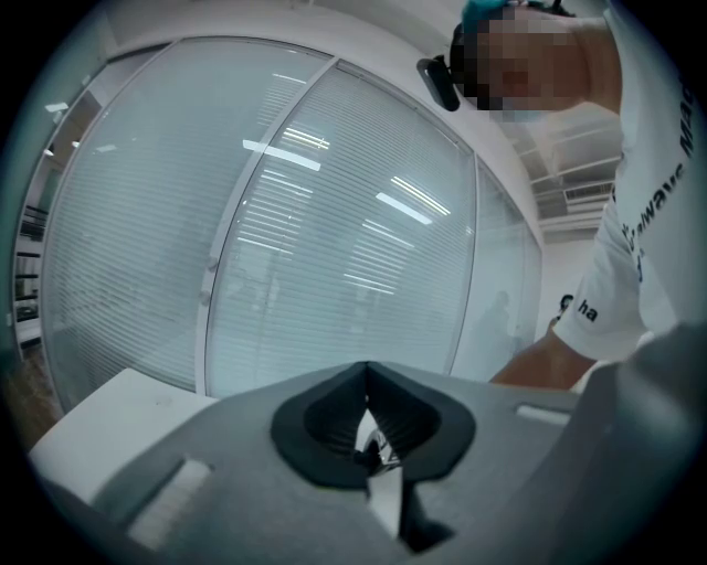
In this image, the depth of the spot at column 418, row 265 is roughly 77.3 centimeters.
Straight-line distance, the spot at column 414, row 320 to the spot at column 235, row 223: 84.1 centimeters.
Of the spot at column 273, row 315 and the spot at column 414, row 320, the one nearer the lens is the spot at column 273, row 315.
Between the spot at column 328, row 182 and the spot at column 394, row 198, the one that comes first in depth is the spot at column 328, row 182.
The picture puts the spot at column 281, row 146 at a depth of 49.9 centimeters.
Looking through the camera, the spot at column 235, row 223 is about 46.2 centimeters away.
